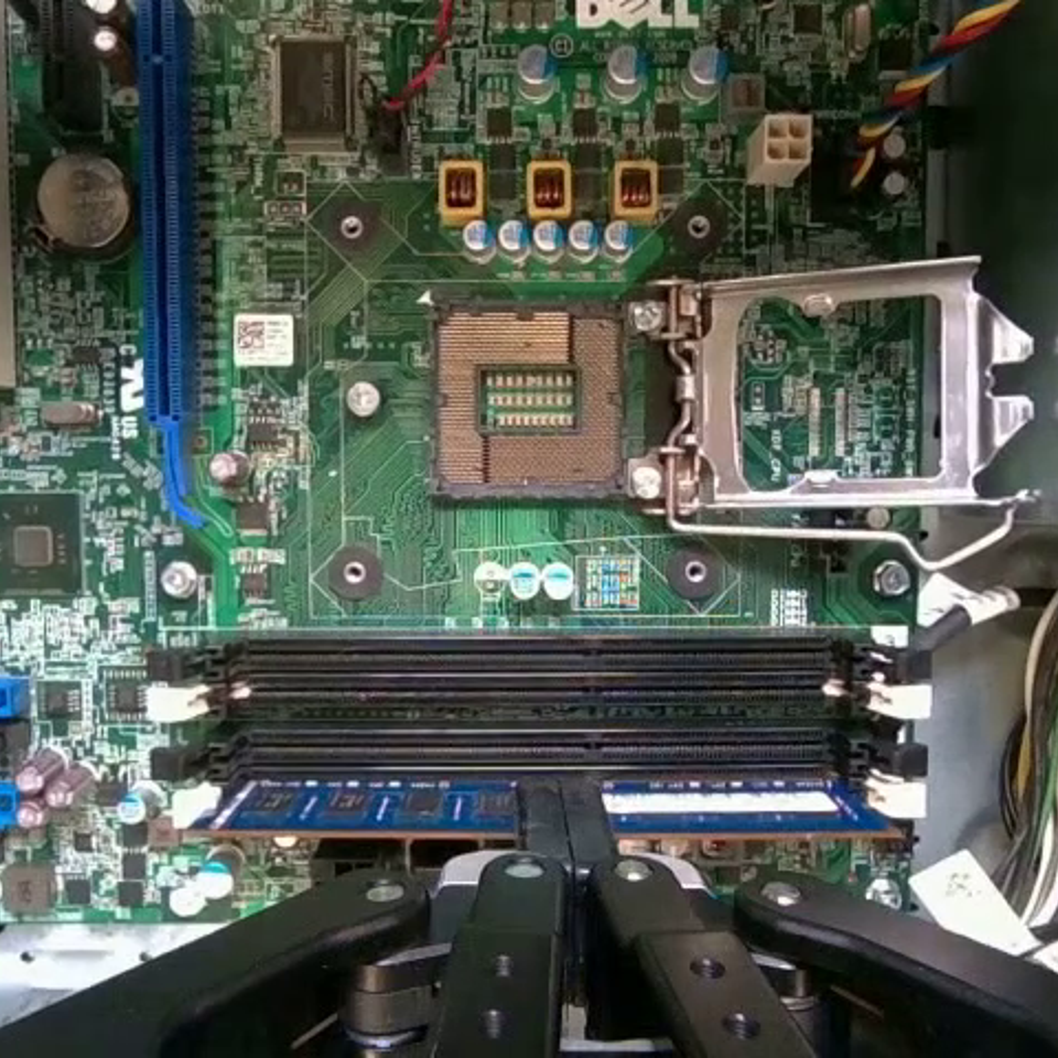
The processor socket at (530,397) measures four centimetres across.
Measured point to point, the processor socket at (530,397) and the ram at (470,805) are nine centimetres apart.
The processor socket at (530,397) sits nineteen centimetres from the camera.
